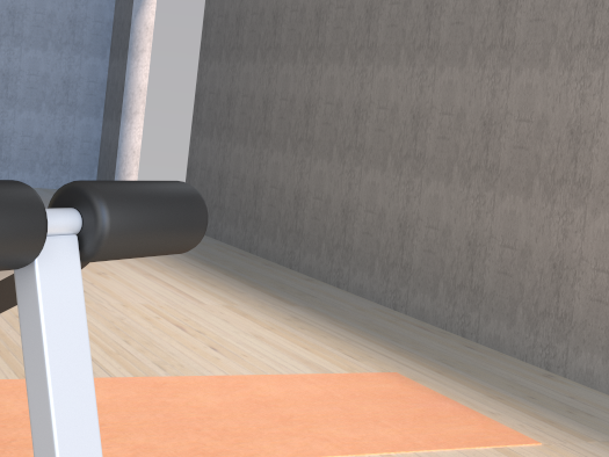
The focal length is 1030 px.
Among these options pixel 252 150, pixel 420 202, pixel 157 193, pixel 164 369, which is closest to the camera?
pixel 157 193

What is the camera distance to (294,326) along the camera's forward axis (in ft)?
13.5

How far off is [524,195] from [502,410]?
1.06 meters

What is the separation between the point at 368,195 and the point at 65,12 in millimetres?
4262

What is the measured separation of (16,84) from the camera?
8.12 meters

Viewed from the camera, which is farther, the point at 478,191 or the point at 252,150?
the point at 252,150

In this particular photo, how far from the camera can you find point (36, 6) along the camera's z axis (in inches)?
319

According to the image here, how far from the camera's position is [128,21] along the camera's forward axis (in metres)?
8.10

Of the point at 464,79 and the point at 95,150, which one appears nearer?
the point at 464,79

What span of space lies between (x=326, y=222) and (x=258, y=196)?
2.61 feet

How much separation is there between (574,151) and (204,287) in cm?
182

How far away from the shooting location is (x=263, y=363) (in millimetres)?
3464

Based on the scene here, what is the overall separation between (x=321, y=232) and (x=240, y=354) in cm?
186

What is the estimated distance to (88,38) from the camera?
8.35 metres

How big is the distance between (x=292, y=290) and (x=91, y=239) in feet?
13.0

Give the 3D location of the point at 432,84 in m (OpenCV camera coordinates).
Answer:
(0.57, -0.64, 4.58)

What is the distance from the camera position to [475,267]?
14.0 feet

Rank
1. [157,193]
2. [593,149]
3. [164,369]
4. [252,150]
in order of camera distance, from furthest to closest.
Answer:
[252,150] → [593,149] → [164,369] → [157,193]

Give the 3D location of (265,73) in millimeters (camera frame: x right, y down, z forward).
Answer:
(-231, -908, 5986)

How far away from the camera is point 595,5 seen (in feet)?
12.3

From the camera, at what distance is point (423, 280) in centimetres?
457

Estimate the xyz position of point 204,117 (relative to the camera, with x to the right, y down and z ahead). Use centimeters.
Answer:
(-66, -73, 671)

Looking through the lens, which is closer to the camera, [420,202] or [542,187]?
[542,187]
